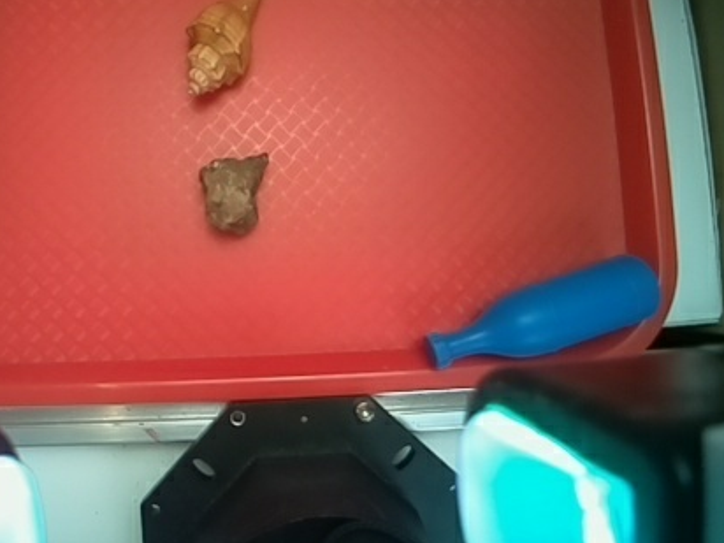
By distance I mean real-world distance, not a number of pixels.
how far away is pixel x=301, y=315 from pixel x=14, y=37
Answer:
approx 201 millimetres
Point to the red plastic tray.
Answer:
x=41, y=348
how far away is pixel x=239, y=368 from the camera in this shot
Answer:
269 millimetres, roughly.
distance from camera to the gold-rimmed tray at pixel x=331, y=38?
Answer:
The camera can't see the gold-rimmed tray from here.
